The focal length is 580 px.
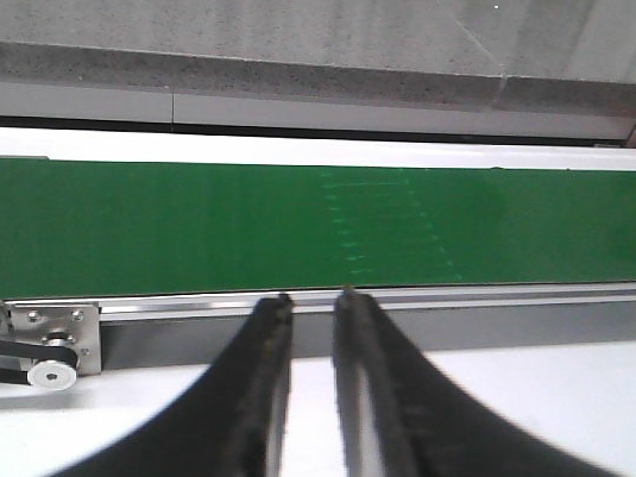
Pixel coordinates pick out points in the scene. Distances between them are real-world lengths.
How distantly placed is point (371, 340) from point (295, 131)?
0.608 metres

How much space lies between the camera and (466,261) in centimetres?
44.2

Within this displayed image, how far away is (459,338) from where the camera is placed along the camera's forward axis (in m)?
0.481

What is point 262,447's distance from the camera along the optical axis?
0.076 m

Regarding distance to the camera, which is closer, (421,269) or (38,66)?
(421,269)

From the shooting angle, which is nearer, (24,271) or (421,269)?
(24,271)

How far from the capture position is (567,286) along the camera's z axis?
1.461ft

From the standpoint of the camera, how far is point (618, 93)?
2.320 ft

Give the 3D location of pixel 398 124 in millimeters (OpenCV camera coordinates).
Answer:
(98, -139, 702)

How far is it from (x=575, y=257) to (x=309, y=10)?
18.68 inches

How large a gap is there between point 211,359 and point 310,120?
0.343m

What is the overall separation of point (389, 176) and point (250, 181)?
125 millimetres

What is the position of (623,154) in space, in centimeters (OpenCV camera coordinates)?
(39.5, -11.0, 75.8)

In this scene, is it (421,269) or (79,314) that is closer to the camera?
(79,314)

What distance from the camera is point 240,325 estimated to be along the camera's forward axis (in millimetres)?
457

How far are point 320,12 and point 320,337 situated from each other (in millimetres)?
468

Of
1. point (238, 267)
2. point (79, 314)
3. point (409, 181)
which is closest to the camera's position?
point (79, 314)

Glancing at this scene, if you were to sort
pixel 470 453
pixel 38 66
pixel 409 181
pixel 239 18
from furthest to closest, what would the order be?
pixel 239 18 > pixel 38 66 > pixel 409 181 > pixel 470 453

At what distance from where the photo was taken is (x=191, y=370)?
0.422m

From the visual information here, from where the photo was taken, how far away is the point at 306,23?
0.708m

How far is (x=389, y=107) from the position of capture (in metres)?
0.682

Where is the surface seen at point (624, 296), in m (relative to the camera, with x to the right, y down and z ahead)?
(0.240, 0.045, 0.468)

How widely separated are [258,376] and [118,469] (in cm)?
2.6
